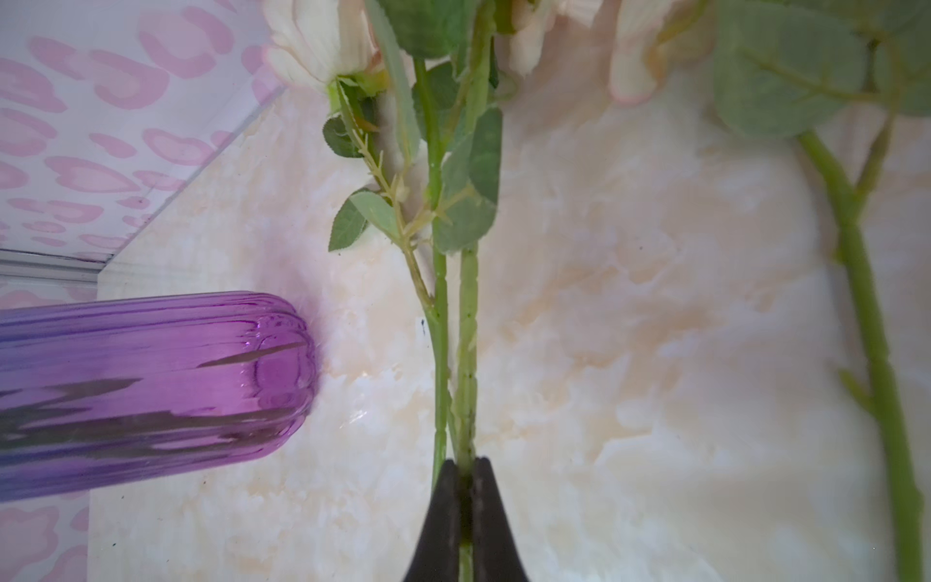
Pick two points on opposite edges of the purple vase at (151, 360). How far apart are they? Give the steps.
Real span ≈ 8.8 cm
Opposite edges: (146, 298), (161, 475)
Span in pixels = sqrt((161 - 146)^2 + (475 - 298)^2) = 178 px
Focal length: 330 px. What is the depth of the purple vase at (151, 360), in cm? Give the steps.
Distance = focal length * real span / span in pixels = 330 * 8.8 / 178 = 16.3 cm
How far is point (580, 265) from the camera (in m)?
0.141
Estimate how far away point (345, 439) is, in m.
0.209
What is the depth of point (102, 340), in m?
0.146
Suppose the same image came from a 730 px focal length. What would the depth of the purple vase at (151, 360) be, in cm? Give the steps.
Distance = focal length * real span / span in pixels = 730 * 8.8 / 178 = 36.1 cm
